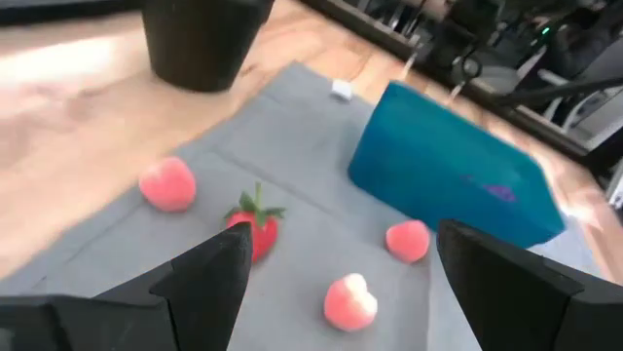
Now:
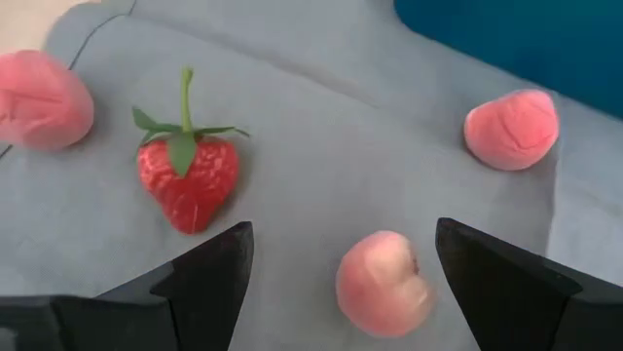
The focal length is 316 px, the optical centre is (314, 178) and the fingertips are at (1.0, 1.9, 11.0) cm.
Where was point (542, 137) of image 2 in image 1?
[421, 243]
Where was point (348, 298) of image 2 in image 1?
[332, 306]
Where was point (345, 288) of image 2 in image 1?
[330, 300]
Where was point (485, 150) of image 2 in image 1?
[395, 249]
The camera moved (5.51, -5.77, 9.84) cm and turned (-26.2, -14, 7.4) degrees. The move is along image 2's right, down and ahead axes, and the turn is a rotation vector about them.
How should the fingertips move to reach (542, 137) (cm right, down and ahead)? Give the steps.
Match in image 1: (421, 243)
Lens distortion: small
Corrected for the turn = (421, 243) rotated by (26.2, 14, -7.4) degrees = (521, 72)
Shift in y = 72 − 137 = -65 px
Pixels from centre = 72 − 178 = -106 px
Depth = (focal length × move down − pixels from centre × move ahead) ÷ shift = (316 × (-5.77) − (-106) × 9.84) ÷ (-65) = (-1823.32 − (-1043.04)) ÷ (-65) = -780.28 ÷ (-65) = 12.0 cm
Right of the camera = (x − centre x) × depth ÷ focal length = (542 − 314) × 12.0 ÷ 316 = 8.7 cm
Down from the camera = (y − centre y) × depth ÷ focal length = (137 − 178) × 12.0 ÷ 316 = -1.6 cm
From the fingertips = (right, down, depth) − fingertips = (8.7, -1.6, 12.0) − (1.0, 1.9, 11.0) = (7.7, -3.5, 1.0) cm
Between the fingers? no
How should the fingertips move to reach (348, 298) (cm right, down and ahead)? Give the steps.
Match in image 1: (332, 306)
Lens distortion: small
Corrected for the turn = (332, 306) rotated by (26.2, 14, -7.4) degrees = (416, 149)
Shift in y = 149 − 298 = -149 px
Pixels from centre = 149 − 178 = -29 px
Depth = (focal length × move down − pixels from centre × move ahead) ÷ shift = (316 × (-5.77) − (-29) × 9.84) ÷ (-149) = (-1823.32 − (-285.36)) ÷ (-149) = -1537.96 ÷ (-149) = 10.3 cm
Right of the camera = (x − centre x) × depth ÷ focal length = (348 − 314) × 10.3 ÷ 316 = 1.1 cm
Down from the camera = (y − centre y) × depth ÷ focal length = (298 − 178) × 10.3 ÷ 316 = 3.9 cm
From the fingertips = (right, down, depth) − fingertips = (1.1, 3.9, 10.3) − (1.0, 1.9, 11.0) = (0.1, 2.0, -0.7) cm
Between the fingers? maybe
